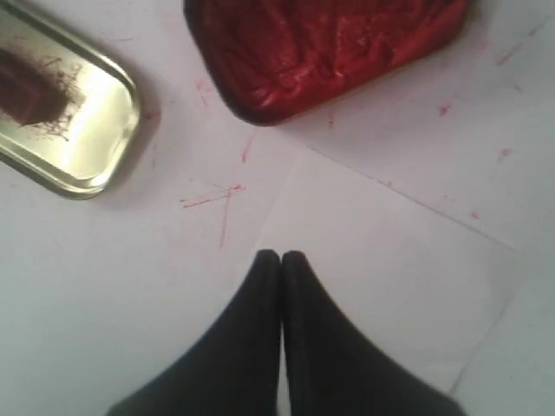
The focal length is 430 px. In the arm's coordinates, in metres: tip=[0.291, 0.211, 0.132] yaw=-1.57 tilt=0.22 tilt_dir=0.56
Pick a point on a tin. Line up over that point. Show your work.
Tin: at (320, 43)
Going straight down, the gripper lands at: (301, 213)
Offset right in the picture ~ 0.006 m
Offset up in the picture ~ 0.091 m
Picture right, in the arm's axes = (cos(yaw), sin(yaw)) = (cos(-1.57), sin(-1.57)) = (0.001, -1.000)
Picture up, in the arm's axes = (-sin(yaw), cos(yaw)) = (1.000, 0.001)
Move = offset right * picture right + offset up * picture up = 0.006 * (0.001, -1.000) + 0.091 * (1.000, 0.001) = (0.091, -0.006) m
Goal = tip + move = (0.291, 0.211) + (0.091, -0.006) = (0.382, 0.205) m
Distance to move = sqrt(0.091**2 + (-0.006)**2) = 0.091 m
Lined up to begin with (within 0.02 m)? 0.091 >= 0.02, so no
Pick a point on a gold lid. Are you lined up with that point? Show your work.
Gold lid: at (95, 165)
Going straight down, the gripper lands at: (301, 213)
Offset right in the picture ~ -0.121 m
Offset up in the picture ~ 0.023 m
Picture right, in the arm's axes = (cos(yaw), sin(yaw)) = (cos(-1.57), sin(-1.57)) = (0.001, -1.000)
Picture up, in the arm's axes = (-sin(yaw), cos(yaw)) = (1.000, 0.001)
Move = offset right * picture right + offset up * picture up = -0.121 * (0.001, -1.000) + 0.023 * (1.000, 0.001) = (0.023, 0.121) m
Goal = tip + move = (0.291, 0.211) + (0.023, 0.121) = (0.314, 0.332) m
Distance to move = sqrt(0.023**2 + 0.121**2) = 0.123 m
Lined up (within 0.02 m)? 0.123 >= 0.02, so no
